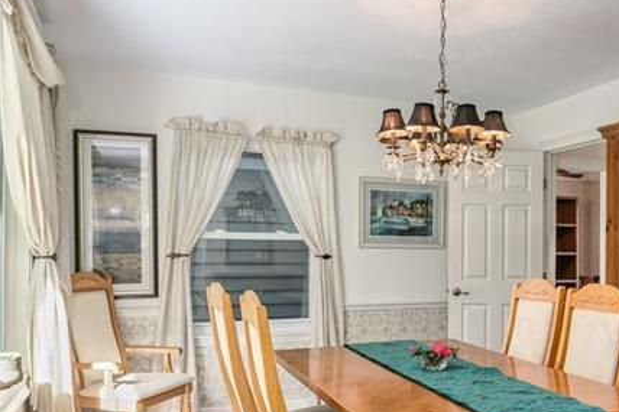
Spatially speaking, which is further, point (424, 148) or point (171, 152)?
point (171, 152)

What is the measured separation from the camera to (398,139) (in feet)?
9.39

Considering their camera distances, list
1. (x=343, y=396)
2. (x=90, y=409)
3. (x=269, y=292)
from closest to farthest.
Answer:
(x=343, y=396) < (x=90, y=409) < (x=269, y=292)

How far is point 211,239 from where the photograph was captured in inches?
190

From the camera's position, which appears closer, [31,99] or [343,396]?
[343,396]

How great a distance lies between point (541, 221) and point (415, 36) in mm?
2123

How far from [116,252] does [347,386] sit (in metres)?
2.60

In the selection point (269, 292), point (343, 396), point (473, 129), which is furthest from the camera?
point (269, 292)

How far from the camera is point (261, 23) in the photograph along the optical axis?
143 inches

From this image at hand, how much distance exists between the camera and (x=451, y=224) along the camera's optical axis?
187 inches

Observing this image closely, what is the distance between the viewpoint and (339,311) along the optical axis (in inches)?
188

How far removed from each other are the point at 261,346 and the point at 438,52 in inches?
99.7

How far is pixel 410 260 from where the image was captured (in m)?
5.08

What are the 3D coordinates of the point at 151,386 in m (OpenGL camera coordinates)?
(-0.89, -1.06, -3.73)

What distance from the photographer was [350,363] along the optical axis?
2.93m

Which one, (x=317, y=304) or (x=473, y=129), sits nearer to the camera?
(x=473, y=129)

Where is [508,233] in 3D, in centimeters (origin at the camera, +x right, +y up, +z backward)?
(159, -22, -484)

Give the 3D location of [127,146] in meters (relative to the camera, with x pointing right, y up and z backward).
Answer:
(-1.18, 0.36, -4.63)

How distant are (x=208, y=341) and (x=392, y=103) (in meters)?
2.33

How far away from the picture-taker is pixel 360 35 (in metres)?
3.67

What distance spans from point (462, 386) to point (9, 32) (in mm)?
2431

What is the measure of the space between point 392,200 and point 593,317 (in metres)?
2.56

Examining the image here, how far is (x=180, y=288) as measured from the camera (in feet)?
14.9
